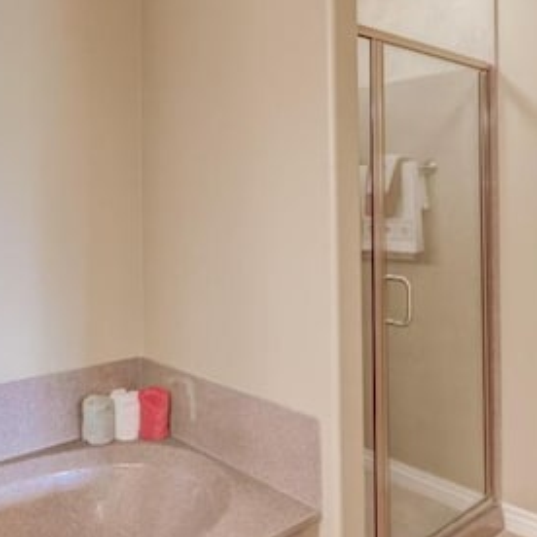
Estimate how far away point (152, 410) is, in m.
2.002
